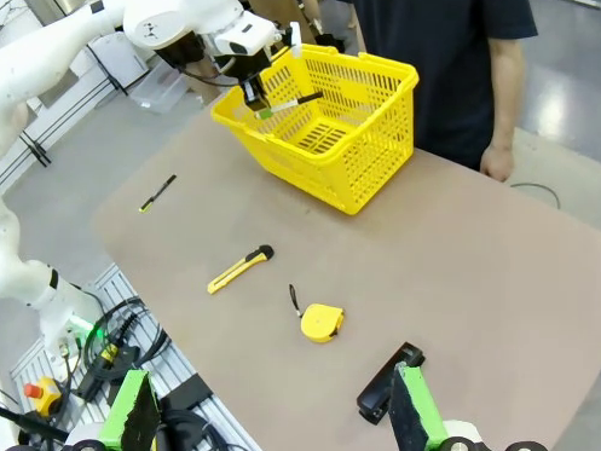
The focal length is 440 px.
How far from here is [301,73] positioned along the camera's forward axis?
0.93 m

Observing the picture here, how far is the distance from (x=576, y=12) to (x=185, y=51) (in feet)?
8.87

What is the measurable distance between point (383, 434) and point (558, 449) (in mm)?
1060

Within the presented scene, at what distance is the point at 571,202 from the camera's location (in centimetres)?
168.0

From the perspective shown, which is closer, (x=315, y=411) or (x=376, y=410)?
(x=376, y=410)

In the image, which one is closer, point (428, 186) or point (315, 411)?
point (315, 411)

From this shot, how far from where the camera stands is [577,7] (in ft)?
8.14

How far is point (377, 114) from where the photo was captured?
26.10 inches

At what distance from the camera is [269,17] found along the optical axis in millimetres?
2145

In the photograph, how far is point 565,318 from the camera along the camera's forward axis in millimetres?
545

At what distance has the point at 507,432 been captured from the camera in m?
0.48

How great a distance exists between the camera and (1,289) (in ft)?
2.64

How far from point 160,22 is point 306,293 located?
0.50 metres

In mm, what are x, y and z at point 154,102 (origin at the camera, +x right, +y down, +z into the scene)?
(-1230, -1061, 3480)

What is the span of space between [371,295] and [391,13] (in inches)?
22.66

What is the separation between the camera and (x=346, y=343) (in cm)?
65.2

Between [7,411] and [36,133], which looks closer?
[7,411]

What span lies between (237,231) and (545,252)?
584mm

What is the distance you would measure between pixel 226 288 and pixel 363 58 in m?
0.50

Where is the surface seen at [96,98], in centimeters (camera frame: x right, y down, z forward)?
(-225.7, -144.4, 437.7)

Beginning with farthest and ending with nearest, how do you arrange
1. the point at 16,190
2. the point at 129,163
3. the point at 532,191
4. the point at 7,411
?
1. the point at 16,190
2. the point at 129,163
3. the point at 532,191
4. the point at 7,411

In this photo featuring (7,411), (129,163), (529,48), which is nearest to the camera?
(7,411)

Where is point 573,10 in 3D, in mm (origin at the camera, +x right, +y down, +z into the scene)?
(2016, -1573, 2474)
